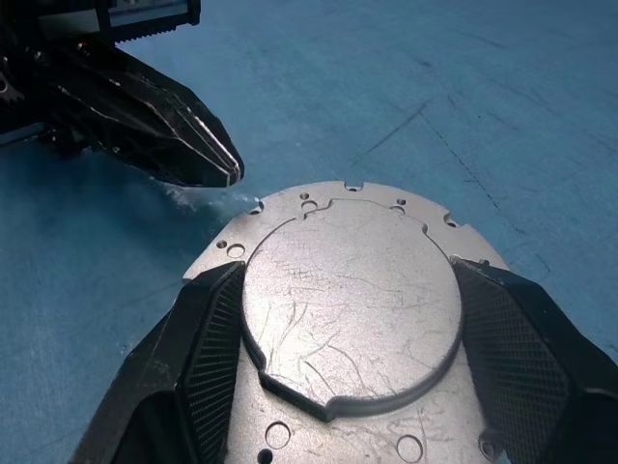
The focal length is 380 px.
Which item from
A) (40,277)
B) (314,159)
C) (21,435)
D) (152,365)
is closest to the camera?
(152,365)

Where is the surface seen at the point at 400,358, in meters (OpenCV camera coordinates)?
(0.021, 0.028, 0.085)

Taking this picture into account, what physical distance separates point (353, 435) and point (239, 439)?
0.024 m

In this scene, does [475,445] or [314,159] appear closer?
[475,445]

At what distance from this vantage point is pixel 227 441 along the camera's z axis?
0.257 ft

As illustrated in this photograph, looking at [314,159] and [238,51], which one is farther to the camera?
[238,51]

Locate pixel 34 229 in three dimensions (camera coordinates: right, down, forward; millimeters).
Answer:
(-115, -1, 159)

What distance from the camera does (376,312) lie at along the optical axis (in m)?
0.092

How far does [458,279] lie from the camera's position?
0.100 meters

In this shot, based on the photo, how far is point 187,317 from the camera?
0.243 ft

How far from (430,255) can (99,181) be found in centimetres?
15.1

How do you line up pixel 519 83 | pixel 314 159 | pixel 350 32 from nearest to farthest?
pixel 314 159 < pixel 519 83 < pixel 350 32

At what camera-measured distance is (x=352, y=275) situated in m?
0.099

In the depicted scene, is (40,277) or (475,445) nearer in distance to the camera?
(475,445)

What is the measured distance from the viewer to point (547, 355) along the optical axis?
6.5cm

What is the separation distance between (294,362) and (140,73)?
11.1cm

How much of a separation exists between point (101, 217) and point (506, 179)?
0.191 metres

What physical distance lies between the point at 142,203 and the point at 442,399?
143 millimetres

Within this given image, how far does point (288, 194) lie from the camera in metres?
0.122

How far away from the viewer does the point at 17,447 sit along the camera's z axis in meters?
0.114

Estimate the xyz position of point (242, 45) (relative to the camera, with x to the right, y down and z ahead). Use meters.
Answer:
(-0.044, -0.129, 0.263)

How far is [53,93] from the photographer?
13.0 cm

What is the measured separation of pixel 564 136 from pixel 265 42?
0.654ft
